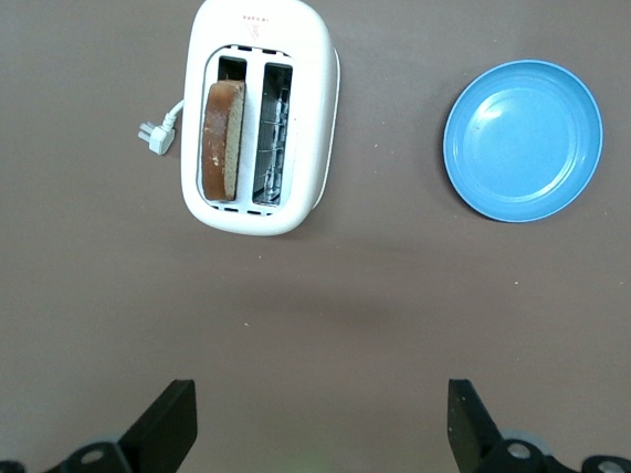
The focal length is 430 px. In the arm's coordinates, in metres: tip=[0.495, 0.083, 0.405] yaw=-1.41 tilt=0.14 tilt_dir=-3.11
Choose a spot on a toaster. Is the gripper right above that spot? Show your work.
Toaster: pixel (262, 75)
Spot straight below the gripper: (348, 202)
Offset right in the picture ≈ -0.071 m
Offset up in the picture ≈ 0.145 m
Picture right, in the arm's axes = (cos(yaw), sin(yaw)) = (cos(-1.41), sin(-1.41)) = (0.160, -0.987)
Picture up, in the arm's axes = (-sin(yaw), cos(yaw)) = (0.987, 0.160)
Move = offset right * picture right + offset up * picture up = -0.071 * (0.160, -0.987) + 0.145 * (0.987, 0.160) = (0.132, 0.093) m
Target = tip + move = (0.495, 0.083) + (0.132, 0.093) = (0.627, 0.176) m
Distance to move = sqrt(0.132^2 + 0.093^2) = 0.161 m
Lined up (within 0.02 m)? 0.161 >= 0.02, so no
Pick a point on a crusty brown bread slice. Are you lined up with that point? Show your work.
Crusty brown bread slice: pixel (222, 111)
Spot straight below the gripper: (348, 202)
Offset right in the picture ≈ -0.092 m
Offset up in the picture ≈ 0.112 m
Picture right, in the arm's axes = (cos(yaw), sin(yaw)) = (cos(-1.41), sin(-1.41)) = (0.160, -0.987)
Picture up, in the arm's axes = (-sin(yaw), cos(yaw)) = (0.987, 0.160)
Move = offset right * picture right + offset up * picture up = -0.092 * (0.160, -0.987) + 0.112 * (0.987, 0.160) = (0.096, 0.109) m
Target = tip + move = (0.495, 0.083) + (0.096, 0.109) = (0.591, 0.192) m
Distance to move = sqrt(0.096^2 + 0.109^2) = 0.145 m
Lined up (within 0.02 m)? 0.145 >= 0.02, so no
